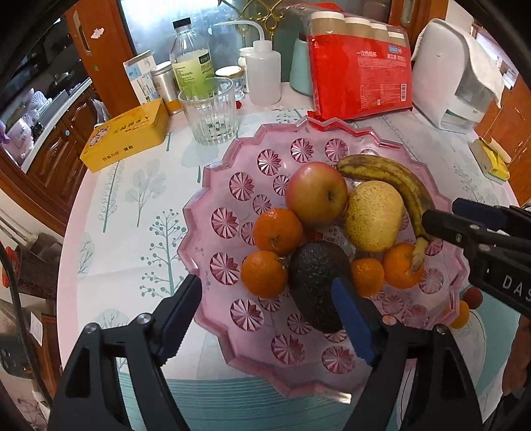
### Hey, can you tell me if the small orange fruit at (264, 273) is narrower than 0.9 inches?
Nope

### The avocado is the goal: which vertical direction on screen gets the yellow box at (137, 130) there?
down

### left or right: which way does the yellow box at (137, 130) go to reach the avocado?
right

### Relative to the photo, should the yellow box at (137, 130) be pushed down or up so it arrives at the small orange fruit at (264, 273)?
down

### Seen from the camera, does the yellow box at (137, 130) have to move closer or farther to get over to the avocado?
closer

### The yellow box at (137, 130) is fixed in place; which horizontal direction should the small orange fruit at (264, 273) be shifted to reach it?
left

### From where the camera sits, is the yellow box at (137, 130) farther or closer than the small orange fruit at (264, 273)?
farther

